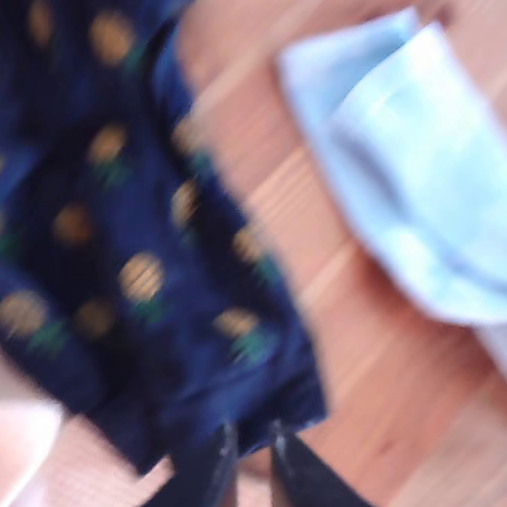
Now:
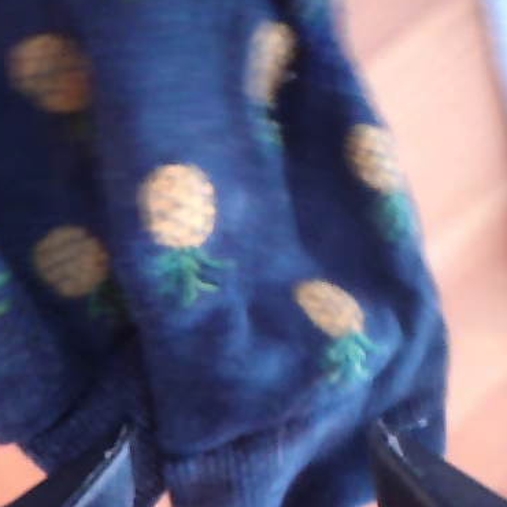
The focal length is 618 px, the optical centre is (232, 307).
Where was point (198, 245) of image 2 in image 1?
[151, 296]
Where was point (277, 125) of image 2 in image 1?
[192, 233]
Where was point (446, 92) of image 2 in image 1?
[296, 201]
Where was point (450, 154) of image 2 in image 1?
[305, 235]
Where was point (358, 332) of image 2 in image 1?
[245, 332]
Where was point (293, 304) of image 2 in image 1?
[213, 323]
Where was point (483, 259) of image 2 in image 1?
[339, 294]
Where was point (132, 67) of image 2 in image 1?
[109, 216]
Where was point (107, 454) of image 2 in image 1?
on the gripper
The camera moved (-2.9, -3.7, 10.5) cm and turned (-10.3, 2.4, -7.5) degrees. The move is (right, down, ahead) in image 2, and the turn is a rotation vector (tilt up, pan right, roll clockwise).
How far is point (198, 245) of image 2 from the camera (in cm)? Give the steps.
Same point in image 1: (151, 296)
Lens distortion: small
Without the rotation = (151, 296) rotated by (10.3, -2.4, 7.5) degrees = (132, 171)
Shift in y = 171 - 245 = -74 px
Pixels from centre = 171 - 307 = -136 px
Depth = (focal length * move down - pixels from centre * move ahead) / shift = (618 * (-3.7) - (-136) * 10.5) / (-74) = (-2286.6 - (-1428)) / (-74) = -858.6 / (-74) = 11.6 cm
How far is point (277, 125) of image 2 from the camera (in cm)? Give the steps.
Same point in image 1: (192, 233)
Lens distortion: small
Without the rotation = (192, 233) rotated by (10.3, -2.4, 7.5) degrees = (182, 110)
Shift in x = 182 - 277 = -95 px
Pixels from centre = 182 - 232 = -50 px
Depth = (focal length * move right - pixels from centre * move ahead) / shift = (618 * (-2.9) - (-50) * 10.5) / (-95) = (-1792.2 - (-525)) / (-95) = -1267.2 / (-95) = 13.3 cm
